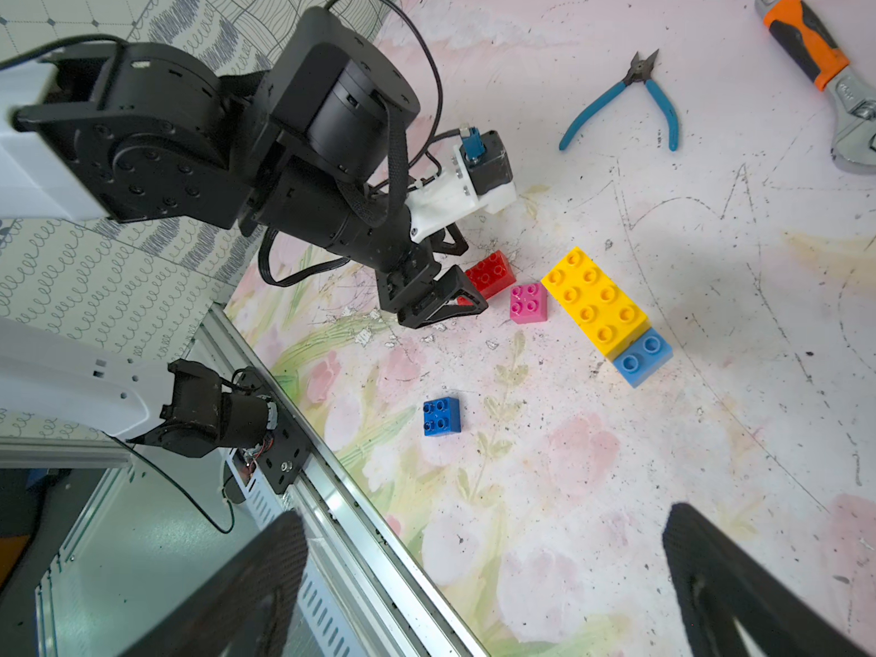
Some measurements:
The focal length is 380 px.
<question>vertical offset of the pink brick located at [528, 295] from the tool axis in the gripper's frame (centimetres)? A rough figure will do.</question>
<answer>Down by 6 centimetres.</answer>
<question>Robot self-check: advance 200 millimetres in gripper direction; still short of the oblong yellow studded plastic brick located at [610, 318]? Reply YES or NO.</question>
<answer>NO.</answer>
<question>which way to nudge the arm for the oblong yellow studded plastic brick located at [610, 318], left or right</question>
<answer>Right.</answer>
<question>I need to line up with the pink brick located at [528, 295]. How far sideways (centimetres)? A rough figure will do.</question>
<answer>Right by 4 centimetres.</answer>
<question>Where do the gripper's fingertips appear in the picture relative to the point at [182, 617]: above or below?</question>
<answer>Above.</answer>
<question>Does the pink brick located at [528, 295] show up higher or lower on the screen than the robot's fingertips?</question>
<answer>Higher.</answer>
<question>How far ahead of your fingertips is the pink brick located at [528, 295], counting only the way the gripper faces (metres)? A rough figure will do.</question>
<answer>Roughly 0.27 metres.</answer>
